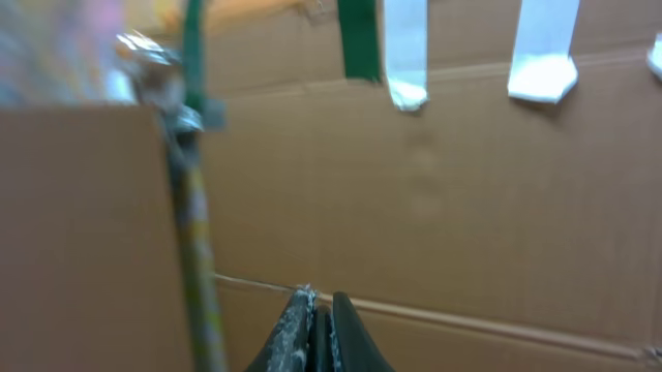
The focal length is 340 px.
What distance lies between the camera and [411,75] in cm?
35.8

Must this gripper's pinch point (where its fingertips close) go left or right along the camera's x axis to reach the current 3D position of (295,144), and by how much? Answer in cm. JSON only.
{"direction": "left", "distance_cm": 4.2}

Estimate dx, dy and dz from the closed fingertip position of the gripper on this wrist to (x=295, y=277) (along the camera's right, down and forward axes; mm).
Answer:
(-47, 99, 387)

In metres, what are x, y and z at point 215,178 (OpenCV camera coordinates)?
(-0.168, -0.009, 0.502)

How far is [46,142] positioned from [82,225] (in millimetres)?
102

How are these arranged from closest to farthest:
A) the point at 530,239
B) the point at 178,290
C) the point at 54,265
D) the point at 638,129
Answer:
the point at 638,129 → the point at 530,239 → the point at 54,265 → the point at 178,290

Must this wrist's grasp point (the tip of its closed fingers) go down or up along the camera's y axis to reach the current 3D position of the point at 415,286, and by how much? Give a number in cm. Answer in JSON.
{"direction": "down", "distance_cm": 8.9}

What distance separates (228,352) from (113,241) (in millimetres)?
287

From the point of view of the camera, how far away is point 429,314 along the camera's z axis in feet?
1.33

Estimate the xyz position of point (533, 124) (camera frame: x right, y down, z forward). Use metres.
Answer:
(0.197, -0.057, 0.320)

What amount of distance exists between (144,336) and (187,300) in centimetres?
8.1

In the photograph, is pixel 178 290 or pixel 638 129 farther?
pixel 178 290

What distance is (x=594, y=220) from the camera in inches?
12.32

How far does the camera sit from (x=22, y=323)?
14.04 inches

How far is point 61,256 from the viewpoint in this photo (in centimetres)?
37.6

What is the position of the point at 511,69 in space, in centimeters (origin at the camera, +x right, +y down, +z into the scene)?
(17.6, -11.0, 31.9)

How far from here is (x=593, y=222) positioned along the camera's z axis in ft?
1.03

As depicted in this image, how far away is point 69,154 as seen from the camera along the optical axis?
0.37 metres

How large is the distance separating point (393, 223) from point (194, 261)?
0.34 metres

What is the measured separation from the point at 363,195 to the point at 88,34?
1.744 ft

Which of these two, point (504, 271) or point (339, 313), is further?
point (504, 271)

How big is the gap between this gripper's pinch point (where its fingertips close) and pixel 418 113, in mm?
306

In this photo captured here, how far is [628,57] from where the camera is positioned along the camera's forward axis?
282 millimetres

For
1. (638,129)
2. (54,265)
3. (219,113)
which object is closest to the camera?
(638,129)

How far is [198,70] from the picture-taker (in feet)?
1.56

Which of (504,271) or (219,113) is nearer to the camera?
(504,271)

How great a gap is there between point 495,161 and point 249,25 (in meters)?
0.34
